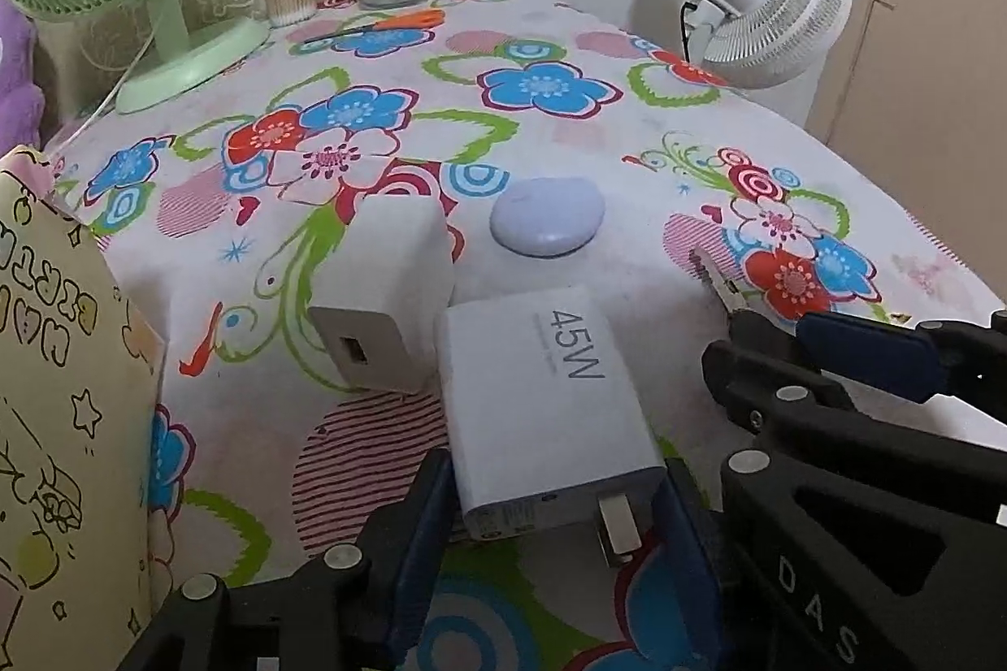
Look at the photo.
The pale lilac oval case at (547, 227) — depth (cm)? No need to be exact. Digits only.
18
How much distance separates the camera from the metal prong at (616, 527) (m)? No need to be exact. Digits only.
0.10
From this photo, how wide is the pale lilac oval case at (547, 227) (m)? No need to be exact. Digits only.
0.04
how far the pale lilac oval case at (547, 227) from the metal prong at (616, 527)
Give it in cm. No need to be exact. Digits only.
12
